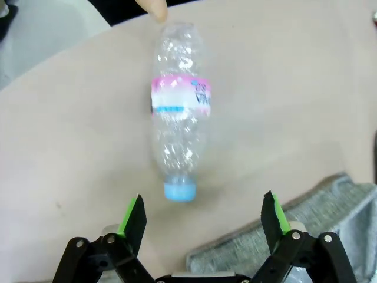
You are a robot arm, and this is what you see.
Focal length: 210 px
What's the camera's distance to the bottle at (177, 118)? Around 0.188 m.
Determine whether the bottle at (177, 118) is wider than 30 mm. yes
